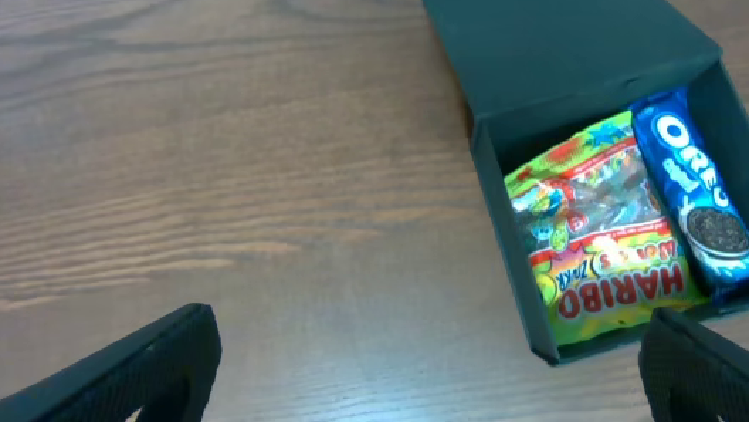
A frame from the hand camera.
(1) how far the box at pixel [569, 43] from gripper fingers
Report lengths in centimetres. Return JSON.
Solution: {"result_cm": 34.4}
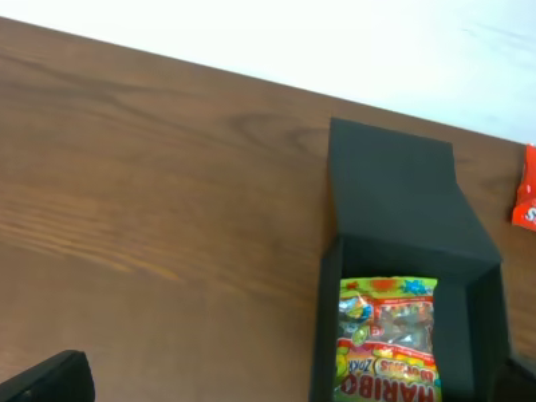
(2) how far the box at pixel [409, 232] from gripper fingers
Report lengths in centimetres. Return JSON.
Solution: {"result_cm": 44.0}
